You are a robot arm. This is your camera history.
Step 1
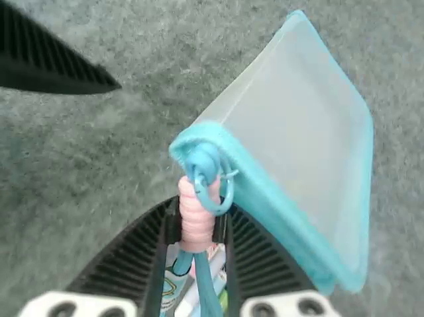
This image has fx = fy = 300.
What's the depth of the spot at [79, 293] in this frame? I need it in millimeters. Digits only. 75
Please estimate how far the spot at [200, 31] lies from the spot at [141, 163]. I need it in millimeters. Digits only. 133
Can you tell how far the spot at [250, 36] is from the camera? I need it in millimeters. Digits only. 288
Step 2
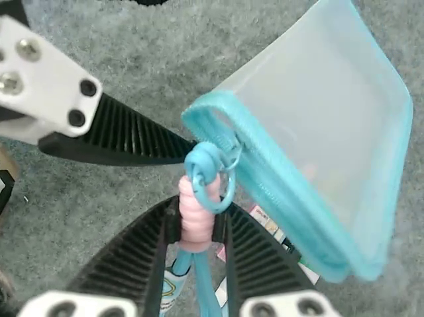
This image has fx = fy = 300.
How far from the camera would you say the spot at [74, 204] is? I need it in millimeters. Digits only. 233
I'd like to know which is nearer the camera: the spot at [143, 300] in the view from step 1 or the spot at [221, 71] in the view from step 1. spot at [143, 300] in the view from step 1
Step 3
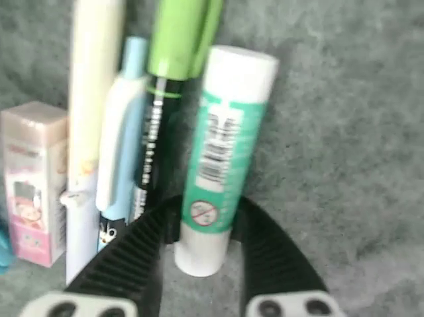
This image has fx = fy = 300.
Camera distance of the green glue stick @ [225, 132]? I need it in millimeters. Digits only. 90
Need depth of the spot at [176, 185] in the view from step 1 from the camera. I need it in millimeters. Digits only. 252
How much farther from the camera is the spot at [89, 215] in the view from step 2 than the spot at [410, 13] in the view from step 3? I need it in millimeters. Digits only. 143
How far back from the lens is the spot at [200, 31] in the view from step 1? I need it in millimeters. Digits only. 275
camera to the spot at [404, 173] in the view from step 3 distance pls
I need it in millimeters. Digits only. 112
